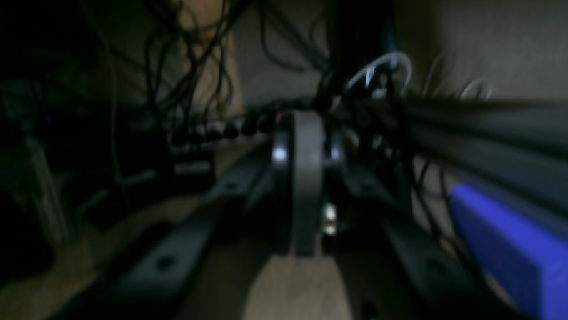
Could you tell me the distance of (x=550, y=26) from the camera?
1.579 ft

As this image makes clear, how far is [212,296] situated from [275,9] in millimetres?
517

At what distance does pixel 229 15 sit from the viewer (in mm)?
522

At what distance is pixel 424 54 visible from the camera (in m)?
0.505

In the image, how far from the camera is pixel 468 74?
19.95 inches

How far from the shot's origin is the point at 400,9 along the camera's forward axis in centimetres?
49.5

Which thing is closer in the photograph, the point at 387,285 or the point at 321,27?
the point at 387,285

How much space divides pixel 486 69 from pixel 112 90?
23.09 inches

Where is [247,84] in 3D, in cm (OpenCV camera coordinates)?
(-5.7, -12.1, 54.3)

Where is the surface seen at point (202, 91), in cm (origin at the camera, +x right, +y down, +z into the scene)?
(-12.9, -11.0, 54.9)

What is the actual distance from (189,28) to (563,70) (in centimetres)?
57.8

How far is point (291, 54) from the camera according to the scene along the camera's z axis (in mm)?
528

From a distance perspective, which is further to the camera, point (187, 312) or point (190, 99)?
point (190, 99)

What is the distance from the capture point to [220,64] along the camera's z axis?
1.766 feet

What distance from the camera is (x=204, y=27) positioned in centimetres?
52.9

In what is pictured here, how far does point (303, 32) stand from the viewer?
52.0 cm

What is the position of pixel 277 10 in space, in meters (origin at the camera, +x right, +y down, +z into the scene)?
(-0.010, -0.228, 0.516)

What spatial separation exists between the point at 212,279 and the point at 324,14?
51.4 centimetres

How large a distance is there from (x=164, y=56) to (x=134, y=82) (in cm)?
6.6

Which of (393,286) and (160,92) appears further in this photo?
(160,92)

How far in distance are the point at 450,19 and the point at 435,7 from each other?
30mm
